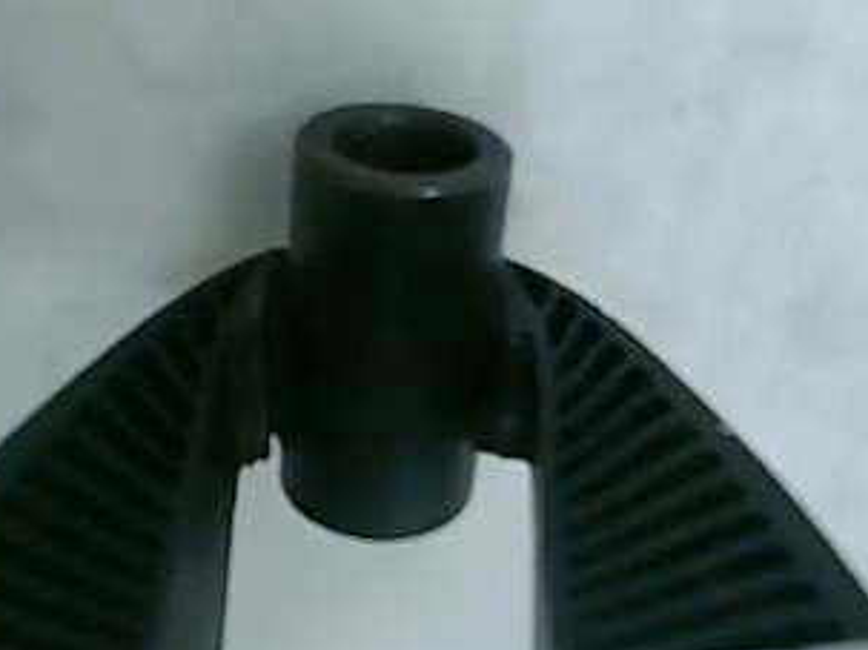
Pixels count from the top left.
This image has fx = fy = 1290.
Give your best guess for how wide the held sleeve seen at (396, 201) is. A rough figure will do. About 2 cm
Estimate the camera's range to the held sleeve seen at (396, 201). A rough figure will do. About 11 cm
